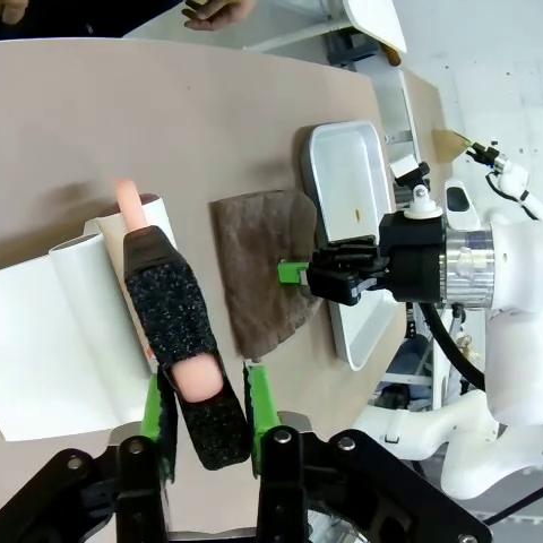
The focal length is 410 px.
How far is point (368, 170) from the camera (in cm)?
70.0
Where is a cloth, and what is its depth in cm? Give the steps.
Pixel: (264, 229)
Edges: (261, 193), (283, 341)
Apparent span = √((283 − 261)² + (341 − 193)²) = 150 px
Real span ≈ 16.0 cm
Distance = focal length × real span / apparent span = 410 × 16.0 / 150 = 43.7 cm
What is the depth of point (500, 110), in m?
2.524
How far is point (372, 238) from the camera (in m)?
0.374
